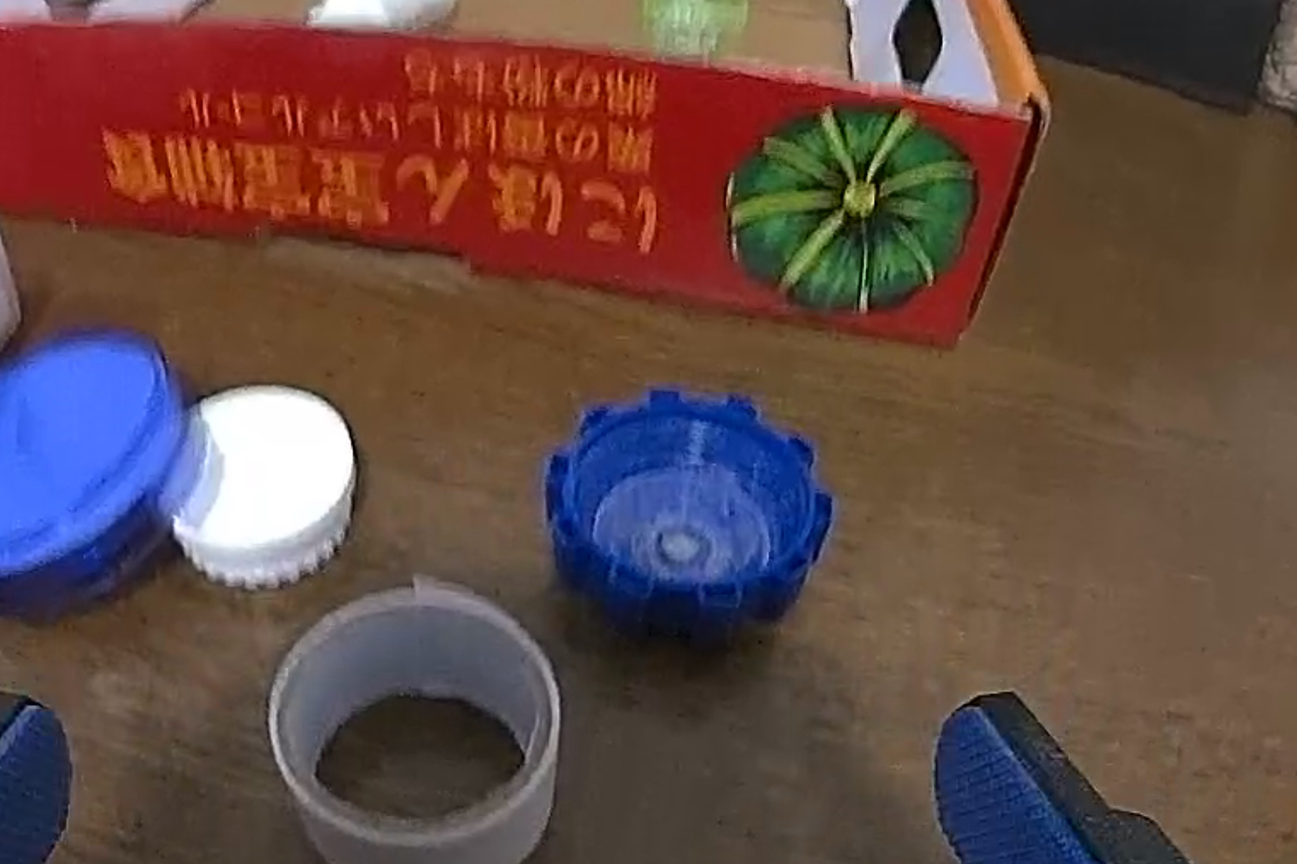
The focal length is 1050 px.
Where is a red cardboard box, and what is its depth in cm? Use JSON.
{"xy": [116, 63], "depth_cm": 24.7}
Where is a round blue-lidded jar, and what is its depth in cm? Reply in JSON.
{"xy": [31, 495], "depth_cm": 18.2}
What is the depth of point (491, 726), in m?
0.176
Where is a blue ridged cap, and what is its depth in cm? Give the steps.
Pixel: (685, 510)
Opposite edges: (546, 499), (829, 531)
Size in the image = √((829 − 546)² + (531 − 499)²) = 285 px
Actual size ≈ 5.2 cm
Depth = focal length × actual size / size in the image = 1050 × 5.2 / 285 = 19.2 cm
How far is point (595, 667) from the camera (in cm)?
18.5
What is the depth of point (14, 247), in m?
0.286
